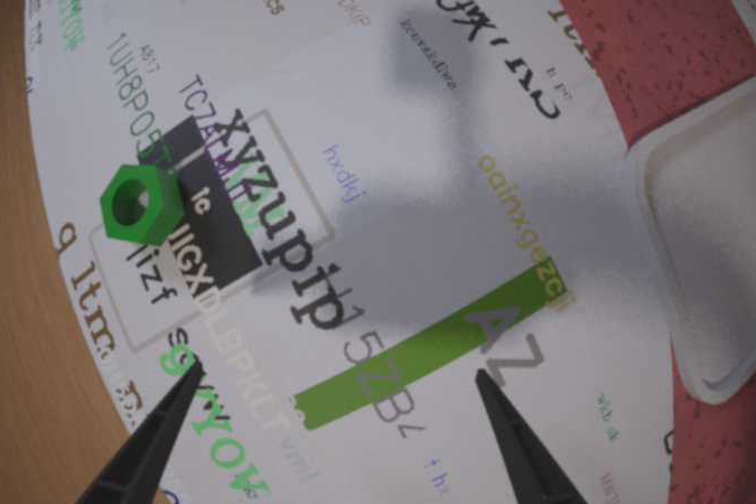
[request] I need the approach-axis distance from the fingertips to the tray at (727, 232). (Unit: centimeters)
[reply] 3.9 centimeters
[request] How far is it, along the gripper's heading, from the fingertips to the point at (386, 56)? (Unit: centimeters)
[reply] 10.0 centimeters
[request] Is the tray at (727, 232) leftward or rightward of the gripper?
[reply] right
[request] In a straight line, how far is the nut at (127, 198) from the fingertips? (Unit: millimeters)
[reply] 145 millimeters
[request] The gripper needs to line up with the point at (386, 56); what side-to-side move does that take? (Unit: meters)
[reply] 0.023 meters right
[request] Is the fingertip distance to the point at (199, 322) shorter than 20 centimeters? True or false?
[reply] true
